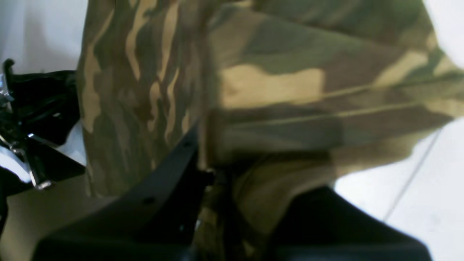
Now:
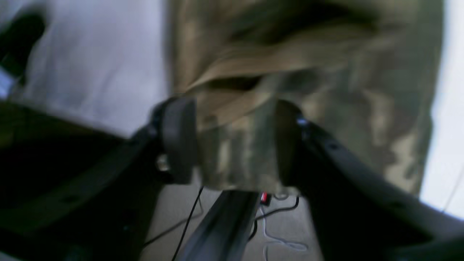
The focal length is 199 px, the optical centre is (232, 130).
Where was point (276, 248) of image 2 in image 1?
out of view
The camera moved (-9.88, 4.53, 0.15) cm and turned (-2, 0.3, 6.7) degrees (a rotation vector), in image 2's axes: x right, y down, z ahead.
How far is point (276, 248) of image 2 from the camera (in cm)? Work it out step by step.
Same point in image 1: out of view, so can't triangulate
Depth by eye ≈ 102.2 cm
